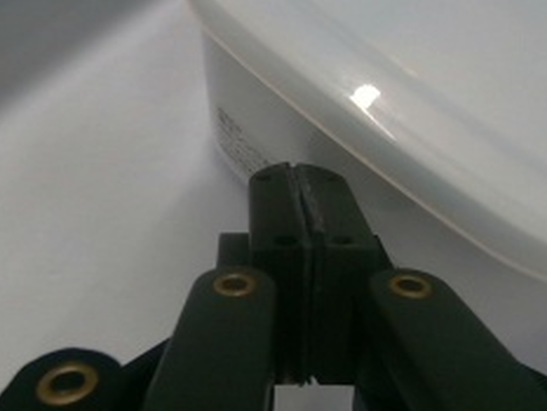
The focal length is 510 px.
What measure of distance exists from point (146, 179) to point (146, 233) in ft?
0.058

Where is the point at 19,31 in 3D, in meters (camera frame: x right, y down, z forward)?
(-0.088, -0.060, 0.174)

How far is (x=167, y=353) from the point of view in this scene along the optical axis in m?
0.063

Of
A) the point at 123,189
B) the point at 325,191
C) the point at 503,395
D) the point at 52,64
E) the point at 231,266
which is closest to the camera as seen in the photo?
the point at 503,395

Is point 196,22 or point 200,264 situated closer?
point 200,264

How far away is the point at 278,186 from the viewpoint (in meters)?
0.108

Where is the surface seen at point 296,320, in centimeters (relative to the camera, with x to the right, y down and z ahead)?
(0.4, 1.9, 8.4)

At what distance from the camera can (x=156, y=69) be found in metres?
0.170

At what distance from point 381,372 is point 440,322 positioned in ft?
0.040

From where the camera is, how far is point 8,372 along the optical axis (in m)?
0.120

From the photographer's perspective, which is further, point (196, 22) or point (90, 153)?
point (196, 22)

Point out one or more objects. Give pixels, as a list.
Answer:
- box (489, 92)

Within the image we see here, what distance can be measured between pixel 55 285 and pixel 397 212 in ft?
0.294

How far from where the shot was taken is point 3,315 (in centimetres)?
12.6

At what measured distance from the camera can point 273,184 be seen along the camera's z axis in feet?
0.358

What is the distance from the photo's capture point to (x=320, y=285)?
84 mm

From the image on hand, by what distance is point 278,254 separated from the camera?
0.084 m
